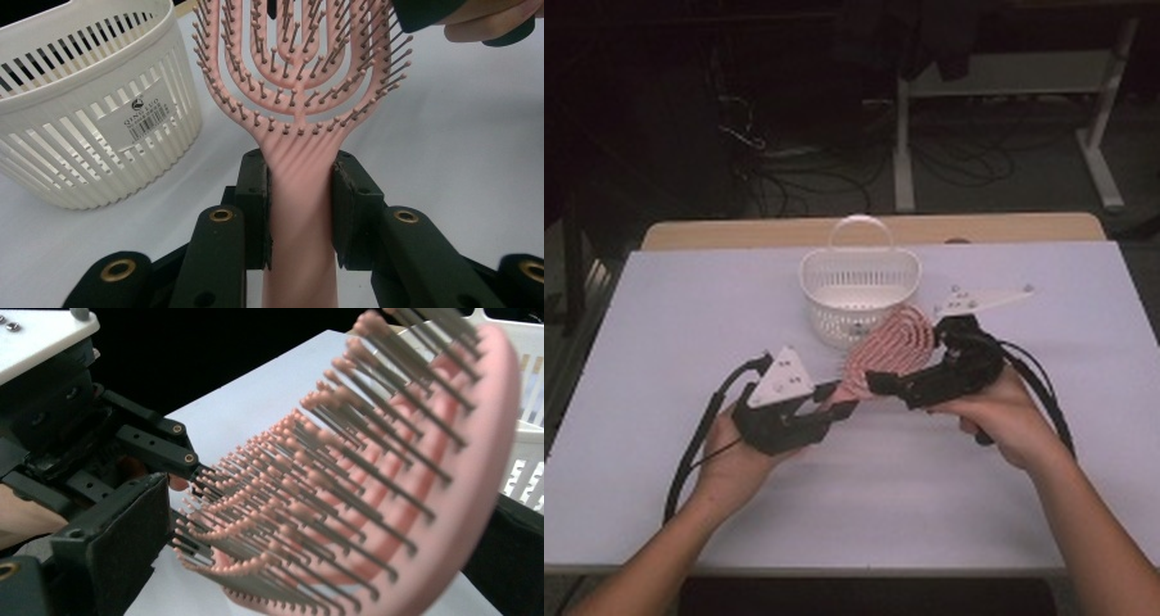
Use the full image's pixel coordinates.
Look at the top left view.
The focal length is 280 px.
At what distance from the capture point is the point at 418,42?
0.328 metres

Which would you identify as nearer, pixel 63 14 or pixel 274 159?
pixel 274 159

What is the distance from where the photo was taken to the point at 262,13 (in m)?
0.082

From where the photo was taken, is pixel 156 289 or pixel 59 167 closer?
pixel 156 289

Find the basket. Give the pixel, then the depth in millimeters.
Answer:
(89,116), 155 millimeters

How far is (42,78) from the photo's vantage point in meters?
0.218

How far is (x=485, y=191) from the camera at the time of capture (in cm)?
19.4

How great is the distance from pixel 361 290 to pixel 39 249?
21.6 cm

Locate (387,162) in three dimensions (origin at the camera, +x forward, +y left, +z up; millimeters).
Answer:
(218, -90, -6)

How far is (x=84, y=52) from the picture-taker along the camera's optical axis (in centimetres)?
23.4

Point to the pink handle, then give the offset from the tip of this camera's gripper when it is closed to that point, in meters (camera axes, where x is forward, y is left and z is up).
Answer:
(299, 212), offset (-0.026, 0.001, -0.011)

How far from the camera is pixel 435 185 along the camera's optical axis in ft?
0.658

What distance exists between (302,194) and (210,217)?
0.031 metres

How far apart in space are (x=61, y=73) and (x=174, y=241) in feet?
0.554

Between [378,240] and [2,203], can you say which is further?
[2,203]

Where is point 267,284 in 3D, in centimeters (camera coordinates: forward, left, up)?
(9.1, 0.2, -4.3)

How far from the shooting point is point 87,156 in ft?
0.555

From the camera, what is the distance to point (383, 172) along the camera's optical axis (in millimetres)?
212

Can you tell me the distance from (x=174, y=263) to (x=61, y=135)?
0.131 meters
